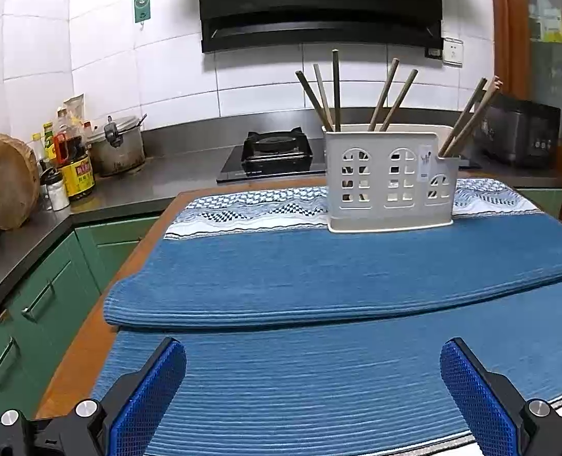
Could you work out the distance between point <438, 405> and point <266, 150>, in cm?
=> The distance is about 84.4 centimetres.
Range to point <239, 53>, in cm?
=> I'd estimate 105.8 centimetres.
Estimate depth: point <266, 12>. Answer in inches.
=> Approximately 36.9 inches.
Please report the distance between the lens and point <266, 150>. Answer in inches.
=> About 36.8 inches.
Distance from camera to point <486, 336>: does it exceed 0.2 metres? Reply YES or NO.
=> YES
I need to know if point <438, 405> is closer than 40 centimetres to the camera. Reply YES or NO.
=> YES
